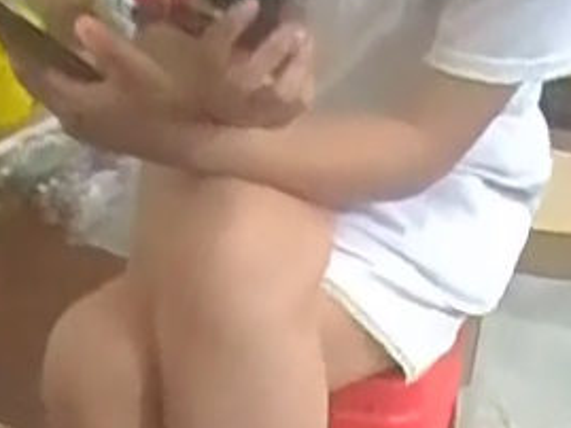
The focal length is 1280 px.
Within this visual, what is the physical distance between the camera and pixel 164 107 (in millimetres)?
884

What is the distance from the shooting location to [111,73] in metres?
0.868

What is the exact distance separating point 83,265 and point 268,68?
0.688m

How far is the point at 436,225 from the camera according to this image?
1.067 metres

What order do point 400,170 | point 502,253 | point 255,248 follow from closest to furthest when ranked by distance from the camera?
point 255,248
point 400,170
point 502,253

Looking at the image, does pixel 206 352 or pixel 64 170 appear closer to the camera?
pixel 206 352

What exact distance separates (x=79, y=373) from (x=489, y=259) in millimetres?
402

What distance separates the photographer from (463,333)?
1121 millimetres

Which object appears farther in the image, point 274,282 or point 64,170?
point 64,170

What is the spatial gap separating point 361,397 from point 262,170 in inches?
9.91

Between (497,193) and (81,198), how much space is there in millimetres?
501

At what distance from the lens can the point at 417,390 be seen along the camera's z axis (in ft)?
3.706

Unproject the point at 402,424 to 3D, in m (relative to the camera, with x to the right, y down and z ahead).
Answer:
(0.103, 0.188, 1.140)

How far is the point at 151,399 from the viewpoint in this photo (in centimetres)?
96.9

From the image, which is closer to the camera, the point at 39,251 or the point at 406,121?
the point at 406,121

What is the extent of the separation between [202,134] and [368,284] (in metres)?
0.202

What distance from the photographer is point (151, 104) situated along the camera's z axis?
88.5 centimetres

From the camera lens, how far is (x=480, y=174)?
42.32 inches

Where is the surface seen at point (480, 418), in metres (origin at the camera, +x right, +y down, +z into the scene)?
(0.274, 0.288, 1.814)

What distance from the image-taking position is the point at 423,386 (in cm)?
113.2

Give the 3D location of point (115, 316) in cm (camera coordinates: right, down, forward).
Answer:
(-12.6, 7.6, 93.9)

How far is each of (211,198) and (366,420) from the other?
320mm

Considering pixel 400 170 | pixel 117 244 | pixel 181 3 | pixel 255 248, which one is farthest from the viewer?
pixel 117 244
